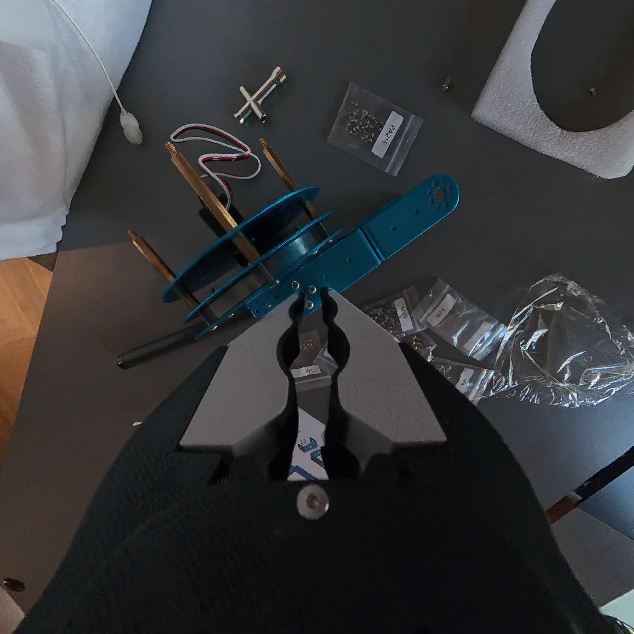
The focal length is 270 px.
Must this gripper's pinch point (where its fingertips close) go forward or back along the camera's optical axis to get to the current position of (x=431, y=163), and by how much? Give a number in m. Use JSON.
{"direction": "forward", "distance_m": 0.052}

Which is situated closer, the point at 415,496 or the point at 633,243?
the point at 415,496

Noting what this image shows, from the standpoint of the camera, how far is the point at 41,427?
319 mm

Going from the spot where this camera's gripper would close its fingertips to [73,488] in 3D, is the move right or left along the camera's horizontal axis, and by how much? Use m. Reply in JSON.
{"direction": "left", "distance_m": 0.316}

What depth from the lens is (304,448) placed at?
0.301 metres

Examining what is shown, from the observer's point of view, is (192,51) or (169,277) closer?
(169,277)

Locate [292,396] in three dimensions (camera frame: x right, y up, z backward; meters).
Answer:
(-0.007, -0.023, -0.077)

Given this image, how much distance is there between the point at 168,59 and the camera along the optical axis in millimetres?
197

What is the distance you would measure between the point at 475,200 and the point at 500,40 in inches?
3.91

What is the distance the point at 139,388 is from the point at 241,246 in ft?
0.834

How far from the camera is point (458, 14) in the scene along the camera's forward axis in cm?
17.7

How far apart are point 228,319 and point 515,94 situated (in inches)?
10.85

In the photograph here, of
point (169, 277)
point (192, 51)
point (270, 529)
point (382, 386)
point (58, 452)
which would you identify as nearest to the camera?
point (270, 529)

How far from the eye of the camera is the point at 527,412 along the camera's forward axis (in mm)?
266

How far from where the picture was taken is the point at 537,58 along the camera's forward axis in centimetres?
18.1

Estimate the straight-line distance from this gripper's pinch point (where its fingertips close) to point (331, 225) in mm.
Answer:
97

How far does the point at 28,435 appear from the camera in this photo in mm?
324

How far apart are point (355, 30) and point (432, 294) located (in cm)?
19.9

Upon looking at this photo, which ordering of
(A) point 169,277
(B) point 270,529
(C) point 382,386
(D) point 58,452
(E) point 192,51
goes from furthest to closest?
(D) point 58,452
(E) point 192,51
(A) point 169,277
(C) point 382,386
(B) point 270,529

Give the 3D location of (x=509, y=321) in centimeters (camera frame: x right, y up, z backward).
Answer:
(17.3, -0.4, -23.9)

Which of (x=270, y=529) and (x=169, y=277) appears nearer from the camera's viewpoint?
(x=270, y=529)

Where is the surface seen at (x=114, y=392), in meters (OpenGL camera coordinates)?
(-0.224, -0.083, -0.295)

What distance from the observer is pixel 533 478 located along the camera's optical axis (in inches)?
11.46

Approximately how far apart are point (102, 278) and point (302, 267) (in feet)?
0.720

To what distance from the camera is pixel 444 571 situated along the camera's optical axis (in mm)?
42

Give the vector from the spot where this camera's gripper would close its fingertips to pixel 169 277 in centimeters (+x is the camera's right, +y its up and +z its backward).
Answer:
(-9.2, 1.2, -1.6)

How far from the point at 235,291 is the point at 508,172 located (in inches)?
8.75
